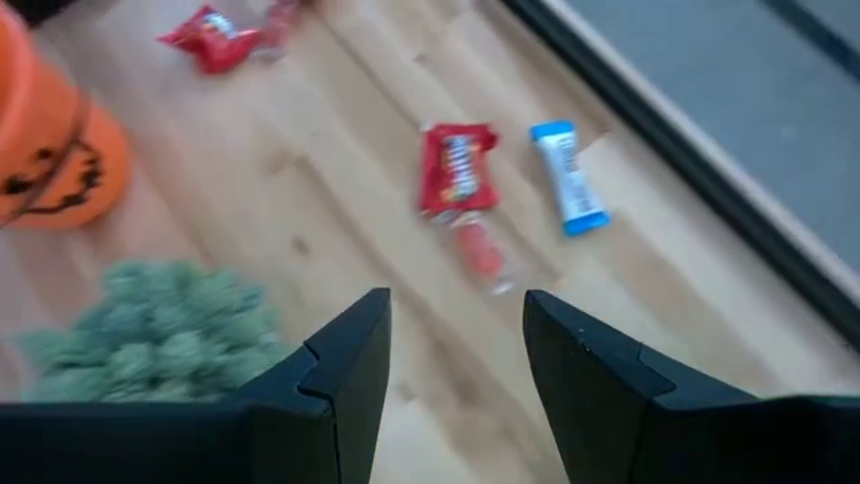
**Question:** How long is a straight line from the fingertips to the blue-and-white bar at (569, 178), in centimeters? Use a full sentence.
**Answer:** The Euclidean distance from the gripper fingertips to the blue-and-white bar at (569, 178) is 26.3 cm.

